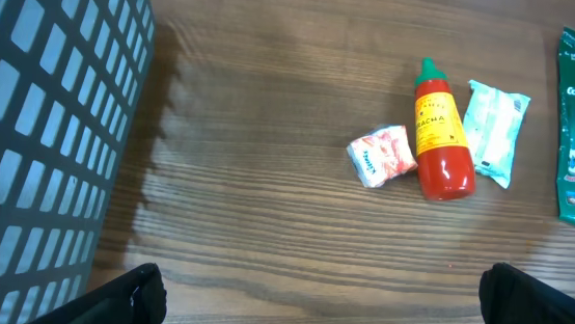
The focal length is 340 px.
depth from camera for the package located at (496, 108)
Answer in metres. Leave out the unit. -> 0.416
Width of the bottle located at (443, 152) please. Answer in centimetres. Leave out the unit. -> 5.0
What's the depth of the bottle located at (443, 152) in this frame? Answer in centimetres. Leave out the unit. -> 36.4
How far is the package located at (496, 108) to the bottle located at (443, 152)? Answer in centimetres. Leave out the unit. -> 11.3
